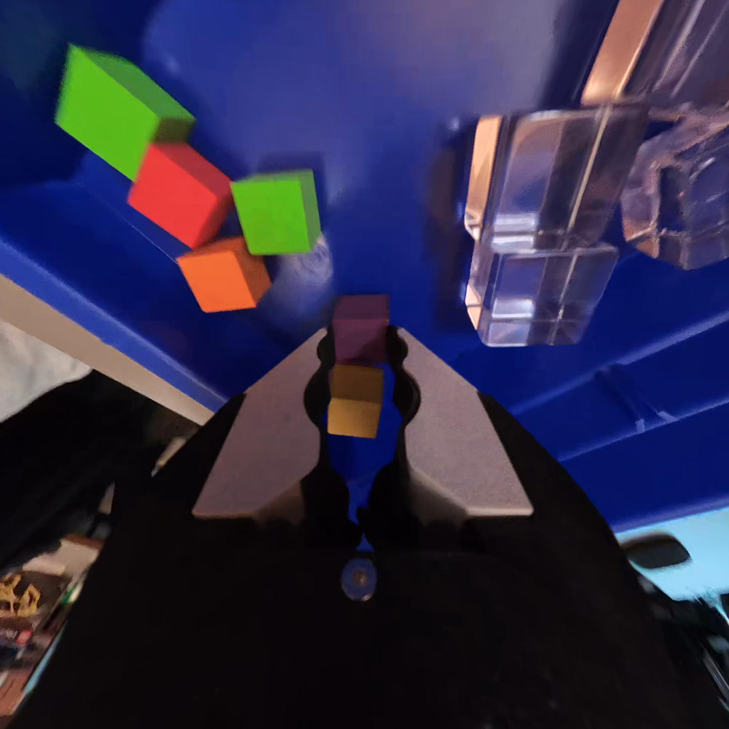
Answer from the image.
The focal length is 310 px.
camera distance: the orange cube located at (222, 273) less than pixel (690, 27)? No.
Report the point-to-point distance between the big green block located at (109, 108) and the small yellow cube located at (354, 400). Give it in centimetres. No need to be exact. Around 13 cm.
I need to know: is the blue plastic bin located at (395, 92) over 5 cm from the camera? Yes.
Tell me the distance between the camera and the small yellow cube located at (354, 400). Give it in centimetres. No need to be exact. Around 14 cm.
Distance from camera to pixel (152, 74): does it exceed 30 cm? No.
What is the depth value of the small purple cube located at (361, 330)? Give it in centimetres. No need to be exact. Around 14 cm.
